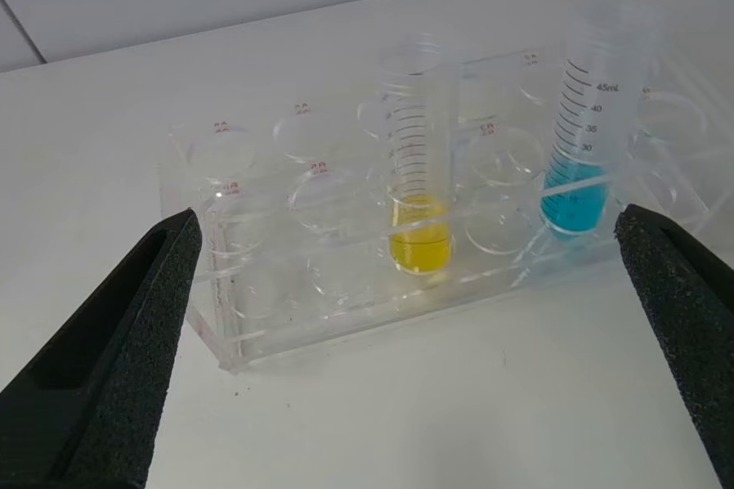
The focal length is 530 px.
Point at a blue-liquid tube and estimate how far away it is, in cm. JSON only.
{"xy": [613, 33], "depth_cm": 17.5}
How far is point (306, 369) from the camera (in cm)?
24.8
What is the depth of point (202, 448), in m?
0.231
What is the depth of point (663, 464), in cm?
22.1
